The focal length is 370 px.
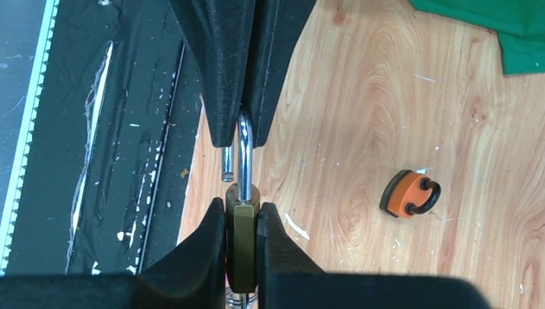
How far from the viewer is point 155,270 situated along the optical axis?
0.078 meters

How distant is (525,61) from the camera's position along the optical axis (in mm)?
378

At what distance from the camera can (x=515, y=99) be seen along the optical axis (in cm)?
38.4

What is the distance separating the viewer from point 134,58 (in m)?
0.347

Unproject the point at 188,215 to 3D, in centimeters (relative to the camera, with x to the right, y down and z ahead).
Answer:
(-8.0, 5.8, 35.1)

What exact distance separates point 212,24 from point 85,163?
289 mm

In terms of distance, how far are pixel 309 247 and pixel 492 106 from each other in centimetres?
23.4

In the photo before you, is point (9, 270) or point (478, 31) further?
point (478, 31)

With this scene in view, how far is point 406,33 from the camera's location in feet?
1.227

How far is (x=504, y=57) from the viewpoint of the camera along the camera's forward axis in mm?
377

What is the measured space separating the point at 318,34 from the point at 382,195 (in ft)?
0.556

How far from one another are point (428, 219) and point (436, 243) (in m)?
0.026

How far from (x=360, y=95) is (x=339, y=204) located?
0.109 metres

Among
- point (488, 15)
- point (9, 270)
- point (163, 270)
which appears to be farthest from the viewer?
point (488, 15)

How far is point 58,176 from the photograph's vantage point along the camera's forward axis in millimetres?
336

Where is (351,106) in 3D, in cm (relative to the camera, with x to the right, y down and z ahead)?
(7.7, -4.7, 36.7)

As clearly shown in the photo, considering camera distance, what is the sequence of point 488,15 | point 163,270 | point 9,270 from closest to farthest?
point 163,270 → point 9,270 → point 488,15

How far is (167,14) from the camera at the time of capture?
35.0cm

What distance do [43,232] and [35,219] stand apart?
14 mm

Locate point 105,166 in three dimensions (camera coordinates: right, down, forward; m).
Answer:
(-0.156, 0.011, 0.344)

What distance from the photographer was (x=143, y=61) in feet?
1.141

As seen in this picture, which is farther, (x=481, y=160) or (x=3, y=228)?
(x=481, y=160)

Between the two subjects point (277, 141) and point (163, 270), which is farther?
point (277, 141)
